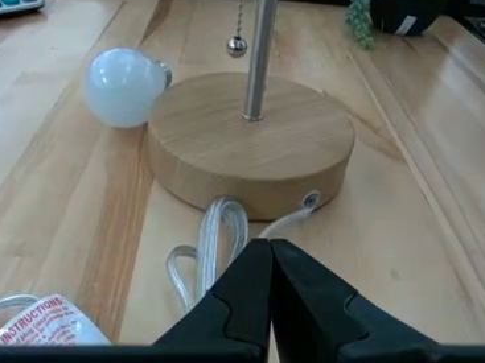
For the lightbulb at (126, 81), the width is 50 mm.
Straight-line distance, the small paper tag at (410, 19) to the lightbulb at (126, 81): 404 mm.
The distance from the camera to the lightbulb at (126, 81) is 298 mm.
